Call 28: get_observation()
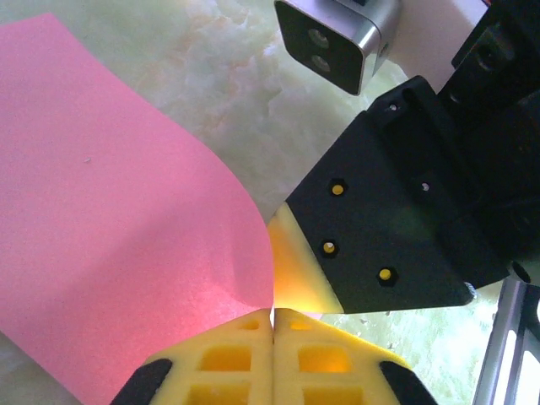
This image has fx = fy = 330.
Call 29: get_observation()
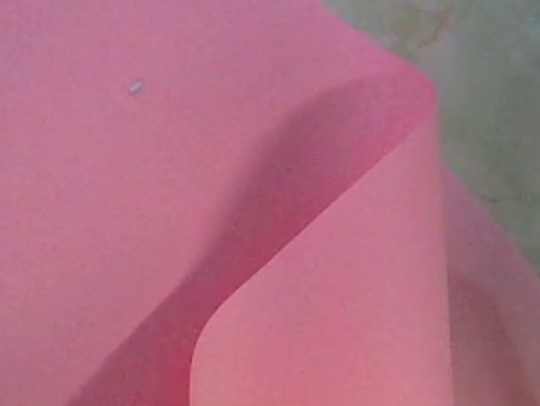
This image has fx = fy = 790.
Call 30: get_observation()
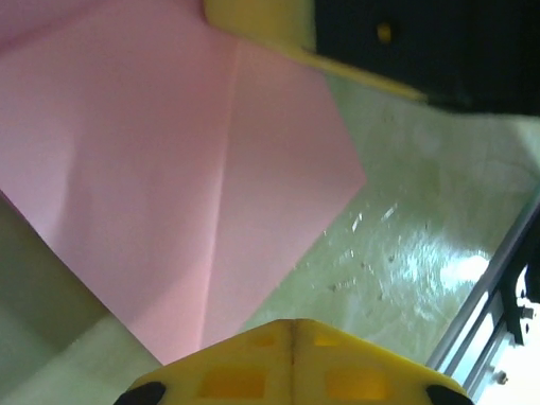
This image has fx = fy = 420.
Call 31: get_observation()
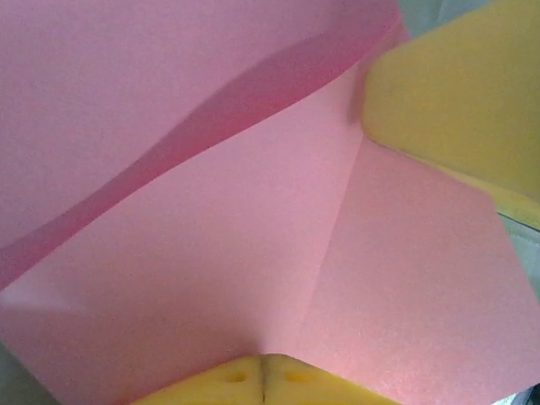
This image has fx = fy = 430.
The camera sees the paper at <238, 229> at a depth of 8.3 centimeters.
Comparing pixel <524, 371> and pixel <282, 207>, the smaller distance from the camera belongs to pixel <282, 207>.
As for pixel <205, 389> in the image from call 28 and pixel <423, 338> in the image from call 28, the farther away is pixel <423, 338> in the image from call 28.
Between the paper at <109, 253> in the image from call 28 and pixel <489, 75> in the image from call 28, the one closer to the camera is pixel <489, 75> in the image from call 28.
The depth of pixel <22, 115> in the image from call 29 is 10.5 centimeters.
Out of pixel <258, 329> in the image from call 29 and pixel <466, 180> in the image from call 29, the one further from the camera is pixel <466, 180> in the image from call 29.
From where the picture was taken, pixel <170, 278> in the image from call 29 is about 10.9 centimeters away.
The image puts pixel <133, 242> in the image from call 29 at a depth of 10.7 centimeters.
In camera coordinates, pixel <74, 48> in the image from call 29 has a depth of 11.3 centimeters.
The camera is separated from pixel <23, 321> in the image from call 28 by 11.1 centimeters.
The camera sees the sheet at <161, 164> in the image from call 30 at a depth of 11.2 centimeters.
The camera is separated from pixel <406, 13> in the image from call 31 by 11.8 centimeters.
